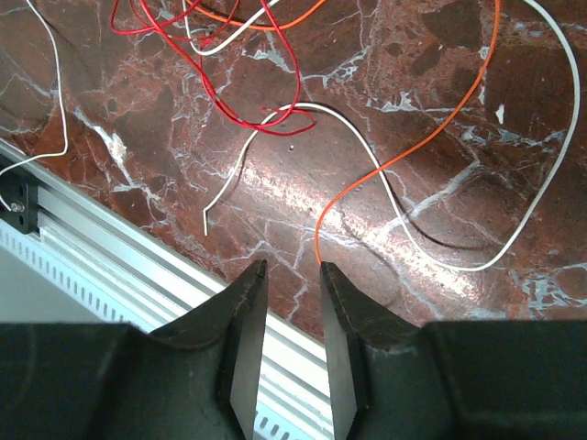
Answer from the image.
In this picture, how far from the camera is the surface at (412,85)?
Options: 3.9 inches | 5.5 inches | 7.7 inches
7.7 inches
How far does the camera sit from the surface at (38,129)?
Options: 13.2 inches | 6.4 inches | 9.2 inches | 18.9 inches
13.2 inches
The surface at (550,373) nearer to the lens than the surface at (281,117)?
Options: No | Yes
Yes
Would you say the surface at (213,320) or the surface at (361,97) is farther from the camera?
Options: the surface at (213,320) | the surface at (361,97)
the surface at (361,97)
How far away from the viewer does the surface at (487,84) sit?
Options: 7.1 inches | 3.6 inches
7.1 inches
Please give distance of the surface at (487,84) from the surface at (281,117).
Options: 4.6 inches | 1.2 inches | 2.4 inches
4.6 inches
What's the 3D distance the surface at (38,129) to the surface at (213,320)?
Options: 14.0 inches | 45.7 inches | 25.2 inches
14.0 inches
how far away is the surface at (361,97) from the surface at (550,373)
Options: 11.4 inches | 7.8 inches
7.8 inches
